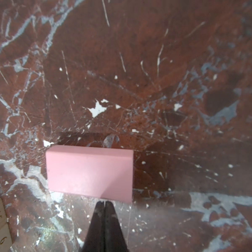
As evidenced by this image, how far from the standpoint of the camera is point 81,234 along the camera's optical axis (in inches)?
4.64

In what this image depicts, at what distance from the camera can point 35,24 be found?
3.62 inches

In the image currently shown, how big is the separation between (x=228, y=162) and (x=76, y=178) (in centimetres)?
9.7

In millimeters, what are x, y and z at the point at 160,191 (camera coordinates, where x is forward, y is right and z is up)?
(106, 23, -44)

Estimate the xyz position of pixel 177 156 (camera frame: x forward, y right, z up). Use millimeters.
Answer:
(101, 33, -19)

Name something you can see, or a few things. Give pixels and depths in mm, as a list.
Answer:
- loose pink bar [89, 172]: 91 mm

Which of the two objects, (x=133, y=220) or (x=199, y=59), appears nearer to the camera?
(x=199, y=59)

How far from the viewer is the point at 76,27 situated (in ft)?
0.30

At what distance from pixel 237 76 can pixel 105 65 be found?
0.251 ft

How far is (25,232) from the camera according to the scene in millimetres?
124

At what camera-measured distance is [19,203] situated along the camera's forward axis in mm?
119

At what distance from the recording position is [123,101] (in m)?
0.10

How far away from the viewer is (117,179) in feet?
0.30

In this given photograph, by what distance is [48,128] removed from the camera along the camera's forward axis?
0.10m

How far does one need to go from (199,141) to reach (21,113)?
132mm

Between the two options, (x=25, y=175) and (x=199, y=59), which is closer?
(x=199, y=59)

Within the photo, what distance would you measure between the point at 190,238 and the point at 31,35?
179mm
